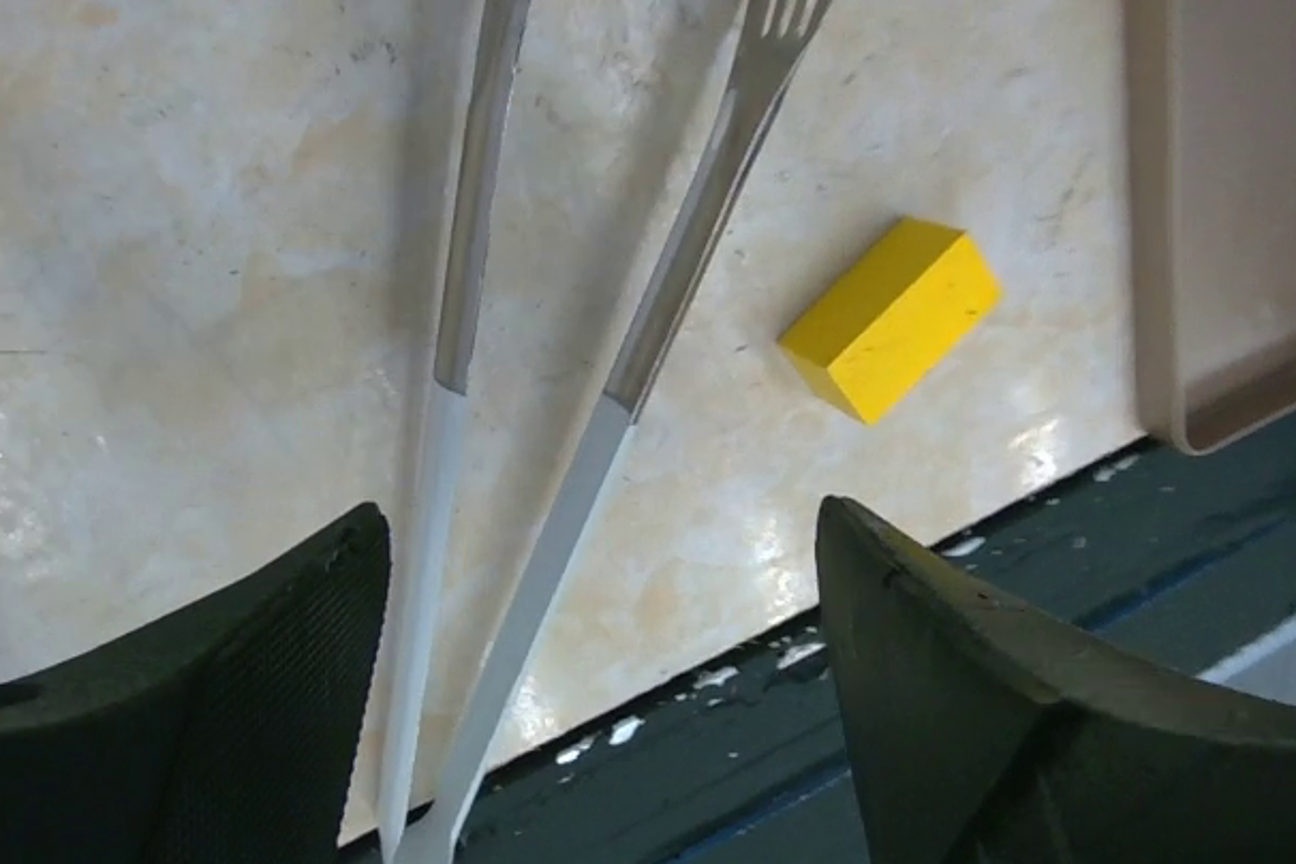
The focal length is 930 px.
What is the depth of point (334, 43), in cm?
19.0
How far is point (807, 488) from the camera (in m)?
0.27
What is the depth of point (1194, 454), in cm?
31.1
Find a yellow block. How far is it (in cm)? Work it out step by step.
Pixel: (912, 296)
Endpoints: (849, 272), (937, 362)
Span in pixels = √((937 − 849)² + (362 − 272)²) = 126 px
Physical span ≈ 3.3 cm
Depth = focal length × physical span ÷ span in pixels = 930 × 3.3 ÷ 126 = 24.4 cm
